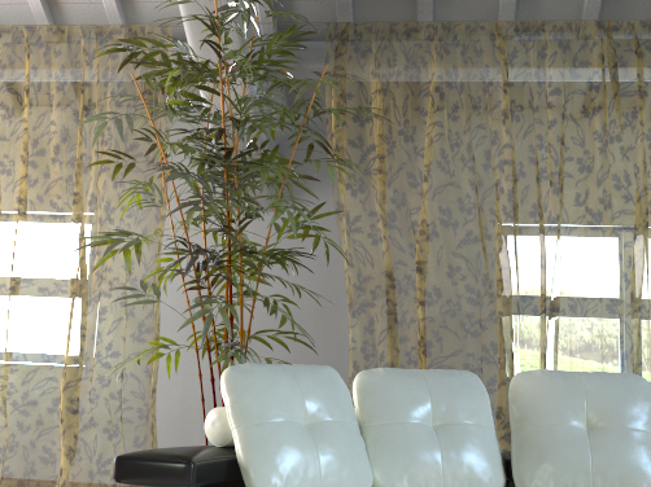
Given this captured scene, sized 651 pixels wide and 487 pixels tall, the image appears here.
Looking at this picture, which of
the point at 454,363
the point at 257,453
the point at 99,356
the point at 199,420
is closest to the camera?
the point at 257,453

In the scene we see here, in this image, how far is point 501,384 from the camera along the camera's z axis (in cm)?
1592

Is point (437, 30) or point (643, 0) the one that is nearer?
point (643, 0)

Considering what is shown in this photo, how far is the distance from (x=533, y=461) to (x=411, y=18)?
3.06 meters

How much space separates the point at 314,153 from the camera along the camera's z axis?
693cm

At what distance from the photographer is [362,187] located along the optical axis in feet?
41.4

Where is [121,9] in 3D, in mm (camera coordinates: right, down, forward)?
(-1134, -1300, 6259)

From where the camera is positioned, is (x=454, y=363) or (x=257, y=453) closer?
(x=257, y=453)

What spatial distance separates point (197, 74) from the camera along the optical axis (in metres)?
4.91

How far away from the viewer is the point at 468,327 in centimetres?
1178

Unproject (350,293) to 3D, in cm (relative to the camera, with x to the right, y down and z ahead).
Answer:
(25, 50, 1174)

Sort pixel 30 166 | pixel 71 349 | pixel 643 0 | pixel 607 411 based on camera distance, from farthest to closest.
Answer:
pixel 71 349, pixel 30 166, pixel 643 0, pixel 607 411

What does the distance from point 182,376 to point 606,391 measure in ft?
11.2

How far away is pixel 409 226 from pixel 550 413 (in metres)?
8.48

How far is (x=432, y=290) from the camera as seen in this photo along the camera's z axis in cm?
1193

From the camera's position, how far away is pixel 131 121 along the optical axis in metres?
4.74

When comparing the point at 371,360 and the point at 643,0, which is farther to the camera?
the point at 371,360

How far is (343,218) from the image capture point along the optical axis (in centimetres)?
1180

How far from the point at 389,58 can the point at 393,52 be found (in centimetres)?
35

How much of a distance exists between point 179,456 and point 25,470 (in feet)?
35.3

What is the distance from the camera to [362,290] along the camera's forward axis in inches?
484

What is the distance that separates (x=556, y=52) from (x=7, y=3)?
6827mm

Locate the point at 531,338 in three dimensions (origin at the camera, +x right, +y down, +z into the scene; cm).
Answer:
(201, 93, 1166)
